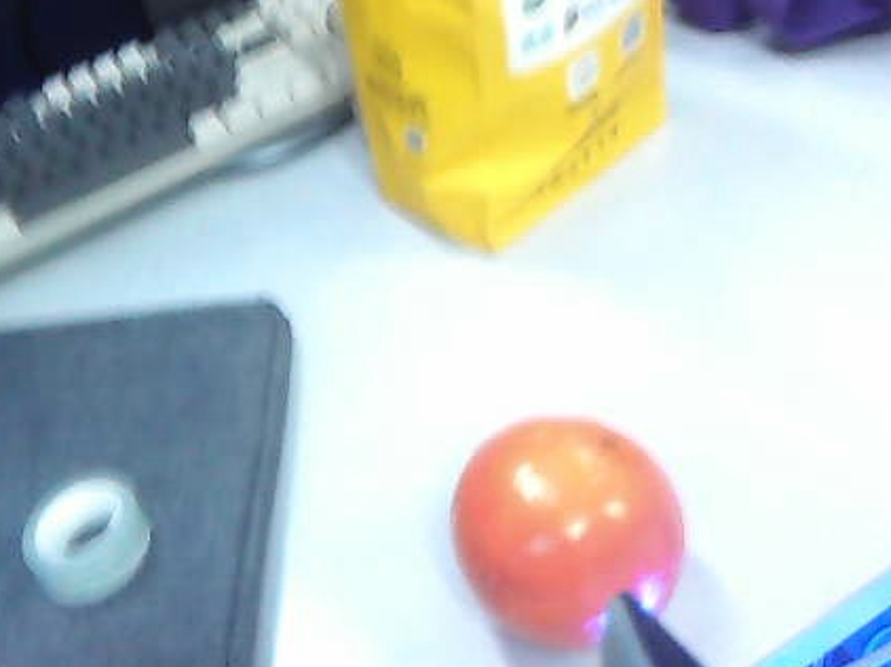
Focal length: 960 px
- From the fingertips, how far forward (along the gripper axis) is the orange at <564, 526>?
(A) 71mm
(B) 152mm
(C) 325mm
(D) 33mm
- (B)
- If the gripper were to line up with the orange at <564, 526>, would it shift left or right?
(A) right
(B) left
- (A)
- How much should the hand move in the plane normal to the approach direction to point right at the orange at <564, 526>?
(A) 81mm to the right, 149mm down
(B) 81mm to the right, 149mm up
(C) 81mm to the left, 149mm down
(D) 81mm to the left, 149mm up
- (A)
